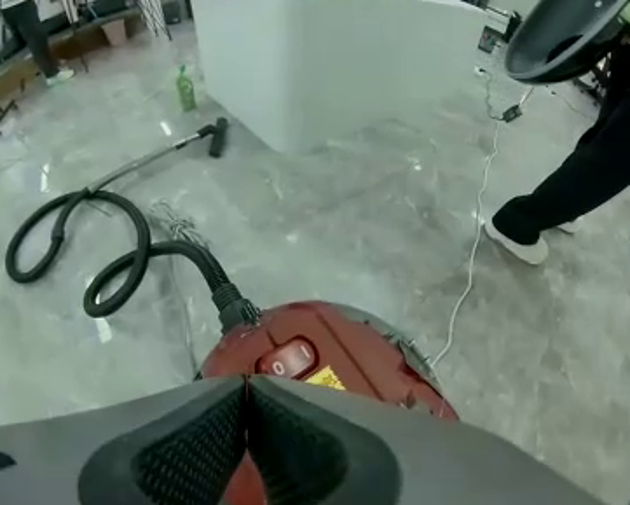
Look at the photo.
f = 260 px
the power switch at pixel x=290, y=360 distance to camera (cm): 22.6
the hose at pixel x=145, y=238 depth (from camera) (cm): 63.6
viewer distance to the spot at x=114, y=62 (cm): 158.0
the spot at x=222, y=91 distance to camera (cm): 109.0
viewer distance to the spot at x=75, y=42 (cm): 161.8
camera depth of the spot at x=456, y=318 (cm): 74.7
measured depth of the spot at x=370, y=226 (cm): 87.2
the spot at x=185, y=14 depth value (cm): 227.4
